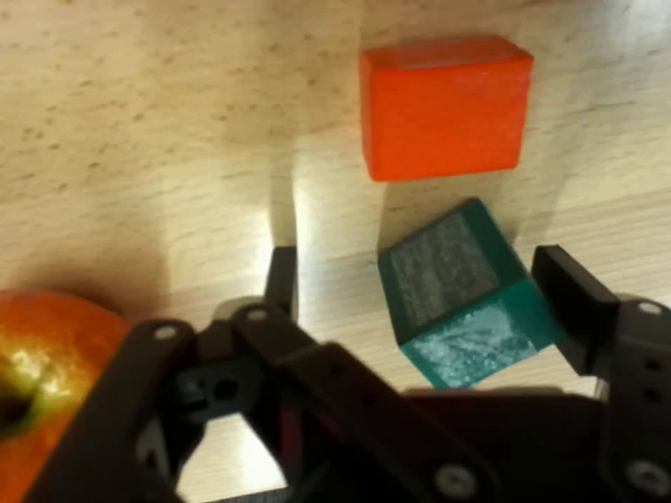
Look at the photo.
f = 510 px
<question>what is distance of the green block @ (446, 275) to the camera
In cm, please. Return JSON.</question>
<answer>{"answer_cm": 13.6}</answer>
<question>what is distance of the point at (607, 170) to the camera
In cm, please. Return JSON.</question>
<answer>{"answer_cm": 15.4}</answer>
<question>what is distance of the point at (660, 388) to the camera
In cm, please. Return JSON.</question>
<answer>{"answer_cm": 8.7}</answer>
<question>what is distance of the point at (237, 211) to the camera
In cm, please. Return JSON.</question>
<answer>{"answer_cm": 15.1}</answer>
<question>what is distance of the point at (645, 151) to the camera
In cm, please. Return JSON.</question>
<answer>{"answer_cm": 15.1}</answer>
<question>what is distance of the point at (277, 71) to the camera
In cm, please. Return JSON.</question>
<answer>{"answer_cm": 12.9}</answer>
